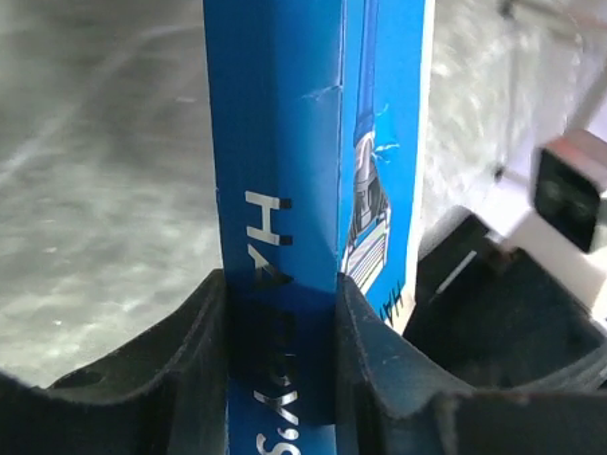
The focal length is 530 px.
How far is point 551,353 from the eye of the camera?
8.19 inches

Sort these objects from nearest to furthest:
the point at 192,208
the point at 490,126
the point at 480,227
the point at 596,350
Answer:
the point at 596,350 → the point at 480,227 → the point at 192,208 → the point at 490,126

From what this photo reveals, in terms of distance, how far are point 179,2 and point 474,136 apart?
49.3 centimetres

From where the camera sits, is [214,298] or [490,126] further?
[490,126]

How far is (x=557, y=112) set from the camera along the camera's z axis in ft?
2.975

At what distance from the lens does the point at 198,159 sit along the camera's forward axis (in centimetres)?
27.2

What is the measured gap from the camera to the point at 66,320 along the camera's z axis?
25.6 centimetres

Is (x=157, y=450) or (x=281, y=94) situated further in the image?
(x=281, y=94)

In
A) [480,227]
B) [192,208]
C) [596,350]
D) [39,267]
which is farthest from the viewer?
[192,208]

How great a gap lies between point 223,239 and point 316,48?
4.9 centimetres

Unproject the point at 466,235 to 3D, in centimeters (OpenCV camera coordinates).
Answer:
(7.8, 0.4, 25.1)

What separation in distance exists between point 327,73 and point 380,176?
0.067 metres

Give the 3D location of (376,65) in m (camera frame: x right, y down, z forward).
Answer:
(0.020, -0.044, 0.141)

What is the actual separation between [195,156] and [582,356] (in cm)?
19.7

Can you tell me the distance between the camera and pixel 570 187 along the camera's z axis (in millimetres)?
223

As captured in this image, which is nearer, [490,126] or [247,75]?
[247,75]

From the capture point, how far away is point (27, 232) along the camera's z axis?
0.702ft

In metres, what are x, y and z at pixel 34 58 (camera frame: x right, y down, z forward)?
(-0.093, -0.059, 0.181)

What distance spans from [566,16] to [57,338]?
0.487 m

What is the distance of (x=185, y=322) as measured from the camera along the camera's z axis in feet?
0.338

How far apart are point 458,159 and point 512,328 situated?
440 millimetres

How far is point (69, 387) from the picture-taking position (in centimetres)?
7.2

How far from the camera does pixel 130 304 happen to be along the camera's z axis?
0.287 meters
